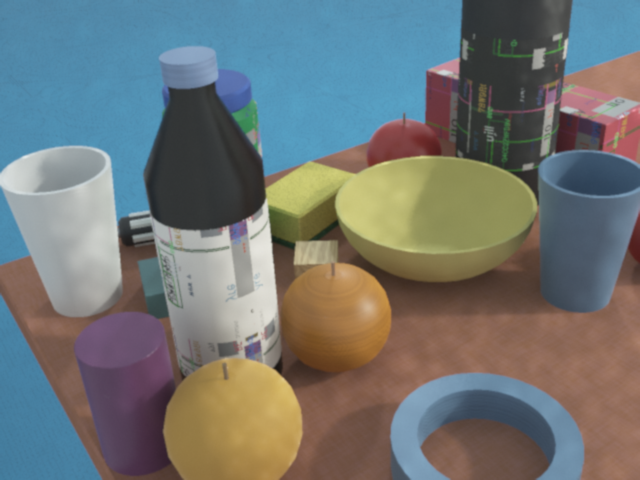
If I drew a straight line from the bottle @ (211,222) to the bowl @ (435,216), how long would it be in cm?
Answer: 29.2 cm.
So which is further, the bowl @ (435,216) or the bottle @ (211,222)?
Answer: The bowl.
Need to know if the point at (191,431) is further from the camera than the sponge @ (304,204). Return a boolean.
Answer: False
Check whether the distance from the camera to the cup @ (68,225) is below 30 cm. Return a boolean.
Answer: False
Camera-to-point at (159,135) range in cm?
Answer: 43.2 cm.
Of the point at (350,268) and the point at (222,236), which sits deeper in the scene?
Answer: The point at (350,268).
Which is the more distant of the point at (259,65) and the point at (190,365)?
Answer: The point at (259,65).
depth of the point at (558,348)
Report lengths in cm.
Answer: 53.4 cm.
